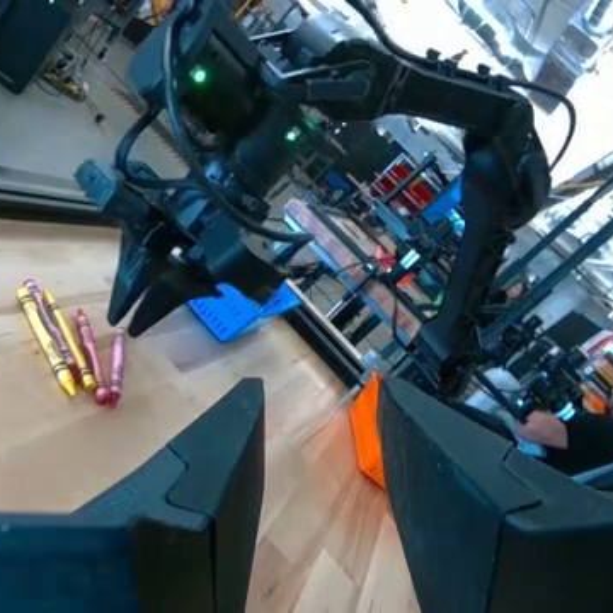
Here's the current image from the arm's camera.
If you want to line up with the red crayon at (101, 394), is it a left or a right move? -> Left, judging by the image.
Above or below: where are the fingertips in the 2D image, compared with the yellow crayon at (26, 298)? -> In the 2D image, the fingertips are below the yellow crayon at (26, 298).
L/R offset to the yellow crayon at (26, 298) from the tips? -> My estimate is 18.4 centimetres to the left.
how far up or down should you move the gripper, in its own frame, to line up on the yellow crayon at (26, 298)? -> Go 6.6 centimetres down.
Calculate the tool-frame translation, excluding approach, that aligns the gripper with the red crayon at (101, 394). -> It's 12.8 centimetres to the left and 12.1 centimetres down in the gripper's frame.
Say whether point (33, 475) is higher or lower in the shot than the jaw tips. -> Point (33, 475) is lower in the shot.
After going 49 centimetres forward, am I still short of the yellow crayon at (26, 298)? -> no
